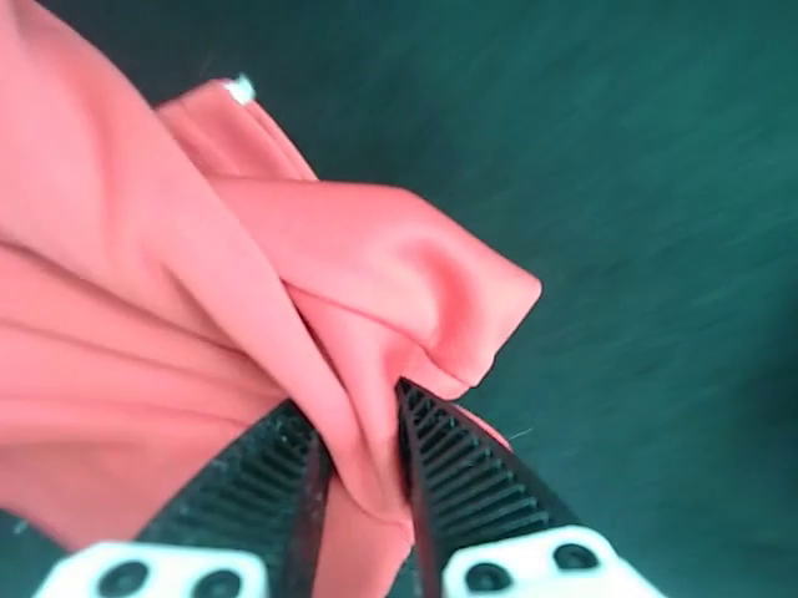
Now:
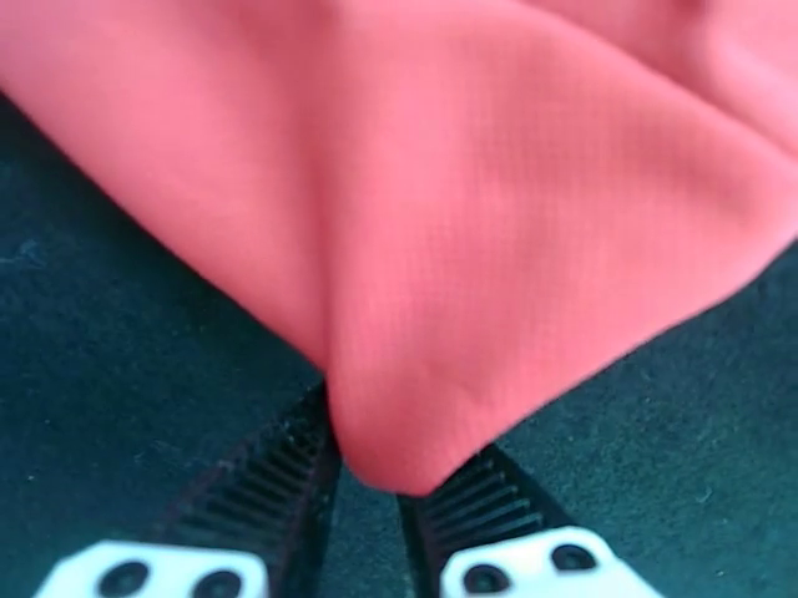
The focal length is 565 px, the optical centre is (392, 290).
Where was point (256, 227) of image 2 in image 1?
hidden
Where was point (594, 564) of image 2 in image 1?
on the gripper
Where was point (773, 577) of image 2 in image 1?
out of view
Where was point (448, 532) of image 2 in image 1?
on the gripper
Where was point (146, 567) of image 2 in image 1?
on the gripper
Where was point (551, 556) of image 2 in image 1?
on the gripper
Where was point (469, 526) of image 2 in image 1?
on the gripper
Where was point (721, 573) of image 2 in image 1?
out of view
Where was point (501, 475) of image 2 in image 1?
on the gripper
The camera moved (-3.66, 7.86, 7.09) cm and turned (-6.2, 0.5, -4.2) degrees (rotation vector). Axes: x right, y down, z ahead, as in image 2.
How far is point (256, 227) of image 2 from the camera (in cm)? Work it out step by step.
Match in image 1: hidden, so can't triangulate
Depth by eye ~ 11.7 cm
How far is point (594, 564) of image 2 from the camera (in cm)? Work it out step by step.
Match in image 1: it moves with the camera, so can't triangulate
Depth by eye ~ 7.7 cm
